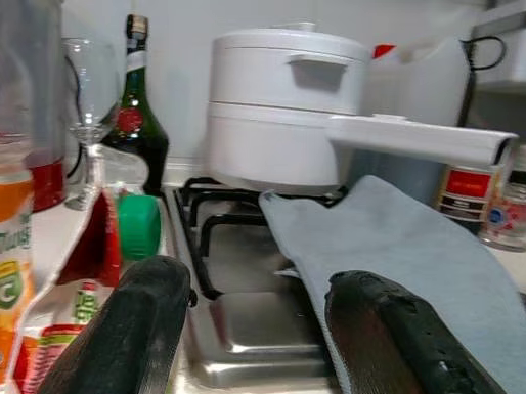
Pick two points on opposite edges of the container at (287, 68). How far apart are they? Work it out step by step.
True size ~ 17.4 cm
Edges: (212, 62), (363, 75)
Apparent size = sqrt((363 - 212)**2 + (75 - 62)**2) = 152 px
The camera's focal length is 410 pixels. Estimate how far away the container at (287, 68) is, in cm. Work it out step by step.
Distance = focal length * true size / apparent size = 410 * 17.4 / 152 = 46.9 cm
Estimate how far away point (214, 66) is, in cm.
48.9
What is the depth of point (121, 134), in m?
0.548
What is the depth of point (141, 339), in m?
0.066
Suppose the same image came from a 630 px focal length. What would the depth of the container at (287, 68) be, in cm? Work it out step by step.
Distance = focal length * true size / apparent size = 630 * 17.4 / 152 = 72.1 cm
